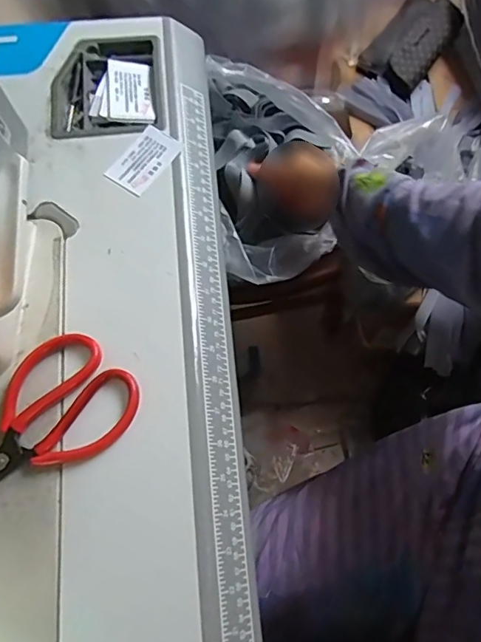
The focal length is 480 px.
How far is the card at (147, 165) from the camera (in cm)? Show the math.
Endpoints: (168, 134), (120, 186)
Real size ≈ 6.2 cm
Size in pixels = √((168 - 120)² + (186 - 134)²) = 71 px
Distance = focal length × real size / size in pixels = 480 × 6.2 / 71 = 41.9 cm
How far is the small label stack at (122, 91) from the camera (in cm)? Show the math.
Endpoints: (88, 111), (154, 111)
Real size ≈ 6.2 cm
Size in pixels = 154 - 88 = 66 px
Distance = focal length × real size / size in pixels = 480 × 6.2 / 66 = 45.1 cm
